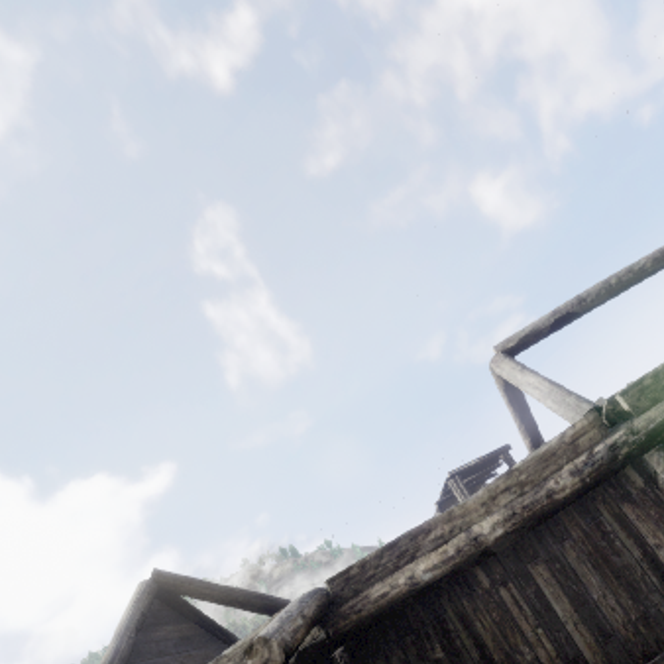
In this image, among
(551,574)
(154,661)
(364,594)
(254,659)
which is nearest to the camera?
(254,659)

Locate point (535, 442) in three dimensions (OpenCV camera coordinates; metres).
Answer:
(5.00, 2.75, 14.63)

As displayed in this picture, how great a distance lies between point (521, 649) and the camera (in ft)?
23.0

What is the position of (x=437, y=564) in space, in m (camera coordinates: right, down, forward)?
(1.37, 3.04, 7.67)

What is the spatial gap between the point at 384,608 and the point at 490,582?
4.64ft

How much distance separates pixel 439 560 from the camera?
7.69 metres

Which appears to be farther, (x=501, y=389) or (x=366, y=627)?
(x=501, y=389)

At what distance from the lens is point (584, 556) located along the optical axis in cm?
723

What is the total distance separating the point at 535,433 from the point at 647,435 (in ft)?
23.3

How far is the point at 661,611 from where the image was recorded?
6.66 m

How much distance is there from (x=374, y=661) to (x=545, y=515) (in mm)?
2896

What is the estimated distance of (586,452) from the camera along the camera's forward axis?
7753mm

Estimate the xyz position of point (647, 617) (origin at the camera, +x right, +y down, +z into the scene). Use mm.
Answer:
(3799, 3437, 6687)

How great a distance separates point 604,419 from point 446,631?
3618 mm

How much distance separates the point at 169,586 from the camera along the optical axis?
45.5 ft

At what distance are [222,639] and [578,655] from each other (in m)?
10.7

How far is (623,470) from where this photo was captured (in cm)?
754

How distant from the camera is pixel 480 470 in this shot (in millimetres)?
24255

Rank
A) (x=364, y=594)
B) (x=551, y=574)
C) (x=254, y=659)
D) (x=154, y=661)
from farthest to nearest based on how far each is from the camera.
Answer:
(x=154, y=661) > (x=364, y=594) > (x=551, y=574) > (x=254, y=659)

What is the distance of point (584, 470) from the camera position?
7.59m

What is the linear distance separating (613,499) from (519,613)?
74.7 inches

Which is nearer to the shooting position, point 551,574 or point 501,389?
point 551,574
